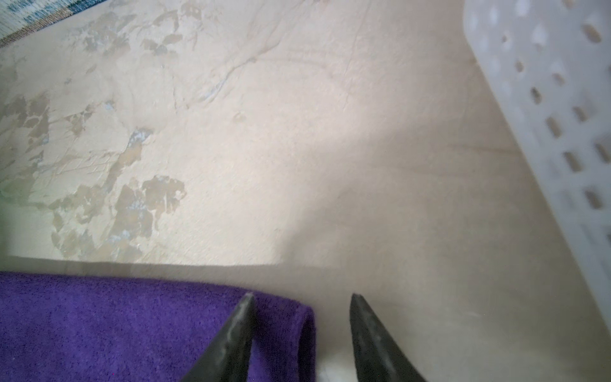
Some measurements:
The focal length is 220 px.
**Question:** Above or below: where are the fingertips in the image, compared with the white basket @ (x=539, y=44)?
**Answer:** below

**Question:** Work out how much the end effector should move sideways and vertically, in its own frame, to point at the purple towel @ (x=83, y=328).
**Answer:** left by 5.5 in, down by 1.9 in

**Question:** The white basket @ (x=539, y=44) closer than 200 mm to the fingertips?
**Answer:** yep

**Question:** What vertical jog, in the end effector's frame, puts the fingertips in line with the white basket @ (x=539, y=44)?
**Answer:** up by 3.7 in

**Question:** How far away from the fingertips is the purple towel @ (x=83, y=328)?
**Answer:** 5.9 in

